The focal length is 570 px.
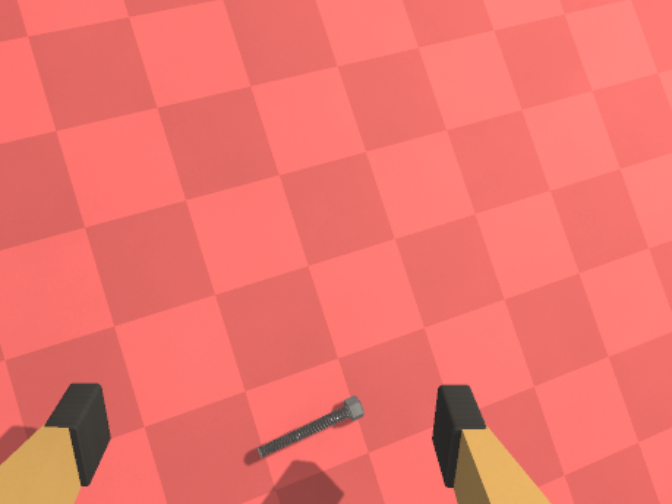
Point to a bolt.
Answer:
(316, 425)

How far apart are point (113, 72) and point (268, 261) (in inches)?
3.00

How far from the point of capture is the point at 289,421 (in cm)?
17.3

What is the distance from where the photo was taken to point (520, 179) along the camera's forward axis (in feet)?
0.667

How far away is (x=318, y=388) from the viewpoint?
0.578ft

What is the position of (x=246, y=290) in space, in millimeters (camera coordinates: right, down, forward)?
(-28, 12, 175)

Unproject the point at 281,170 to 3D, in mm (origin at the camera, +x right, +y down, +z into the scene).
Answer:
(-18, -26, 183)

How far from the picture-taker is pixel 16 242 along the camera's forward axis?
0.527 feet

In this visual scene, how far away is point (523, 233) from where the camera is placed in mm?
201

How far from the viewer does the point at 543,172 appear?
0.206m

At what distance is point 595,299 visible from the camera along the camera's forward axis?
20.4 centimetres

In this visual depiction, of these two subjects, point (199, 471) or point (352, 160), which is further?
point (352, 160)

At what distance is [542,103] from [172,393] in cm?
16.2

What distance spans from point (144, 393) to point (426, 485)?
3.65 inches

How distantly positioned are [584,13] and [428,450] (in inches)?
6.71

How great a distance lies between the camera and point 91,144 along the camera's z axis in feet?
0.556
